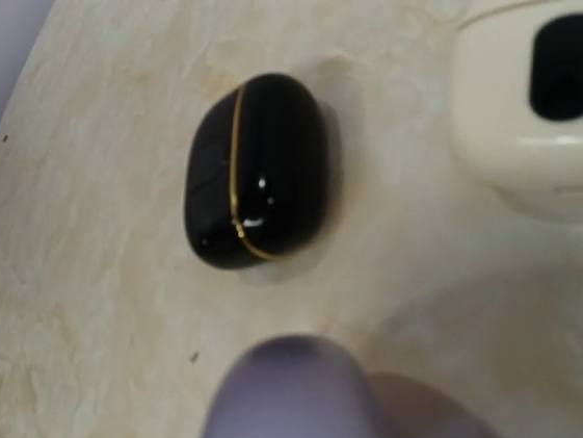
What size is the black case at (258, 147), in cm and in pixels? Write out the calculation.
True size ≈ 5.0 cm
Edges: (258, 76), (258, 262)
Apparent size = 262 - 76 = 186 px
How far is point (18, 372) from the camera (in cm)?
29.1
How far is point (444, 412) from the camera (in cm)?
10.0
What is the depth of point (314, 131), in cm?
13.3
